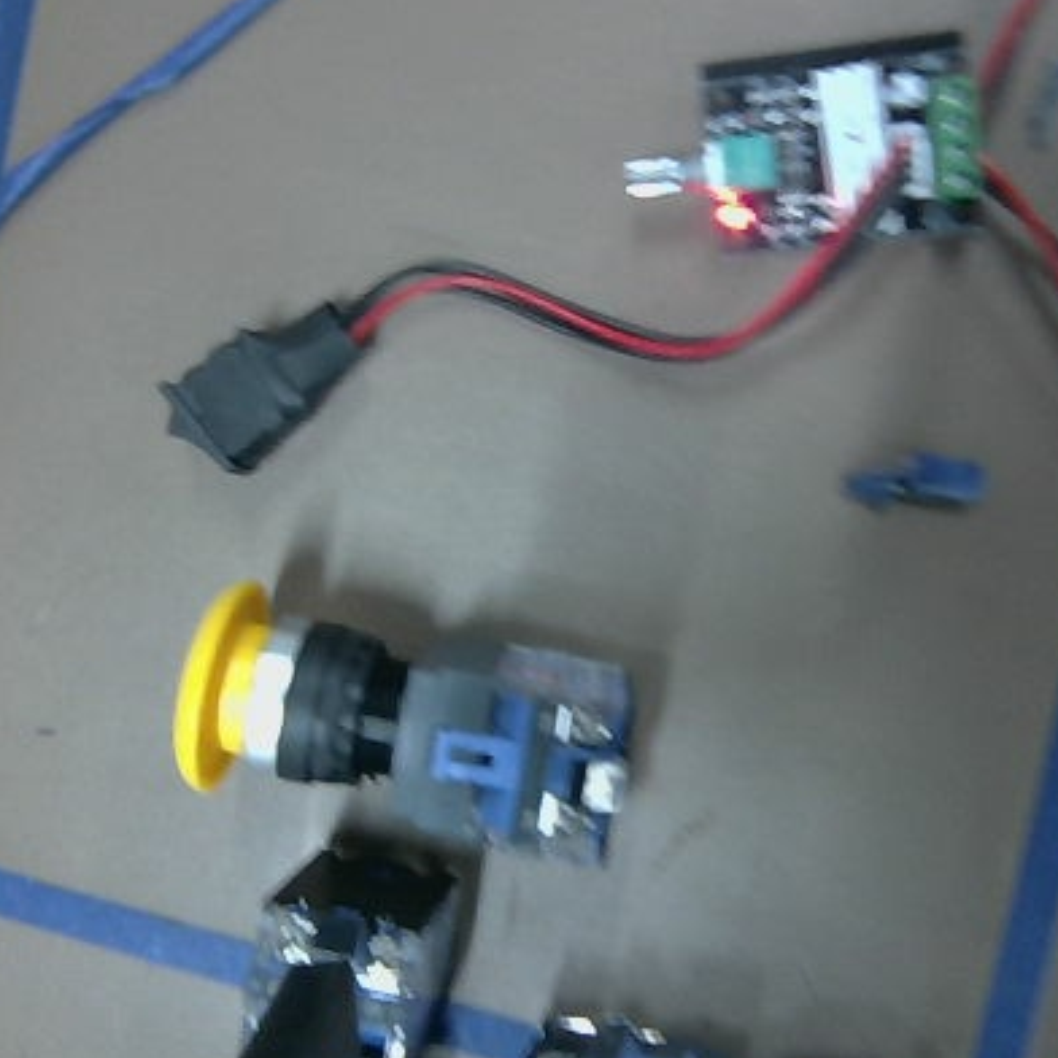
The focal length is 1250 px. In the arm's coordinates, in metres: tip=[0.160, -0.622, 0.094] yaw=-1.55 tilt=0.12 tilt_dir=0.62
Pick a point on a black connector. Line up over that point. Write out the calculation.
Black connector: at (236, 403)
Where the gripper would land: (728, 816)
Gap right in the picture ≈ -0.092 m
Gap up in the picture ≈ 0.083 m
Picture right, in the arm's axes = (cos(yaw), sin(yaw)) = (cos(-1.55), sin(-1.55)) = (0.021, -1.000)
Picture up, in the arm's axes = (-sin(yaw), cos(yaw)) = (1.000, 0.021)
Move = gap right × picture right + gap up × picture up = -0.092 × (0.021, -1.000) + 0.083 × (1.000, 0.021) = (0.081, 0.094) m
Goal = tip + move = (0.160, -0.622) + (0.081, 0.094) = (0.241, -0.528) m
Length of the move = √(0.081² + 0.094²) = 0.124 m
Lined up already (within 0.02 m)? 0.124 ≥ 0.02, so no
